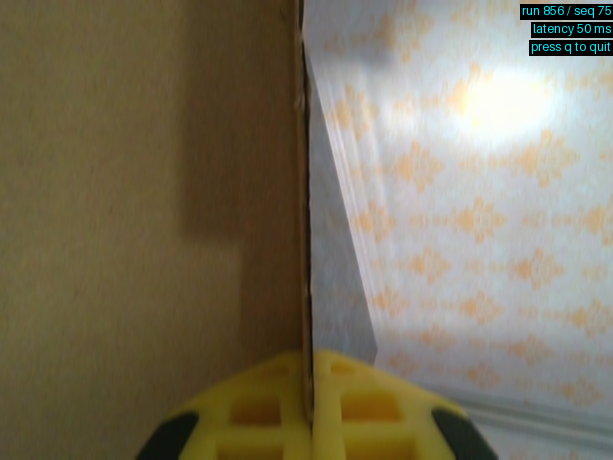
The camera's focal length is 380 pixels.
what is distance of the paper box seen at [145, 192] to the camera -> 0.10 m
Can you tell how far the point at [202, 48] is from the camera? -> 0.09 m
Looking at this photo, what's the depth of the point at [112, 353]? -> 0.10 m
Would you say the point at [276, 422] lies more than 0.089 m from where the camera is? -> no
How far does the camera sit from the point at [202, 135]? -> 0.10 m
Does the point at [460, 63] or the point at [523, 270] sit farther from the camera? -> the point at [523, 270]
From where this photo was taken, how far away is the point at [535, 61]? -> 0.33 m
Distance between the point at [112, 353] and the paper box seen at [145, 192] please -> 0.05 m
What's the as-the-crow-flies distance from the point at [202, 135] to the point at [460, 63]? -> 0.33 m
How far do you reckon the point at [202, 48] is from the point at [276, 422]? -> 0.09 m
